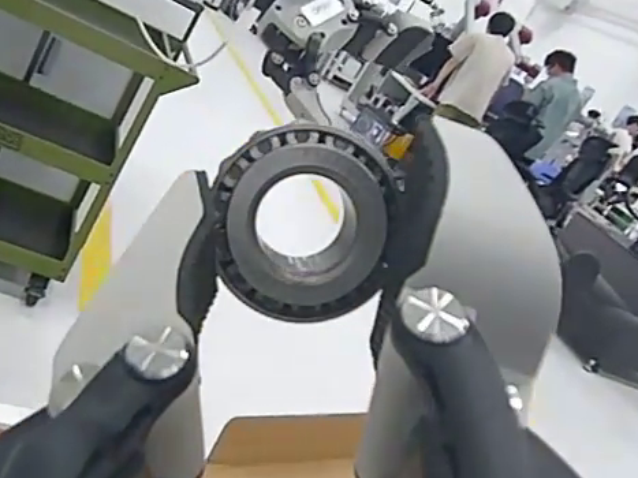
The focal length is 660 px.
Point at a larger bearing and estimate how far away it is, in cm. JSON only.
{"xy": [323, 284], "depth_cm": 12.3}
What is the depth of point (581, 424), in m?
2.73
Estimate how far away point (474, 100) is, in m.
3.83
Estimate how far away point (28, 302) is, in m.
1.68
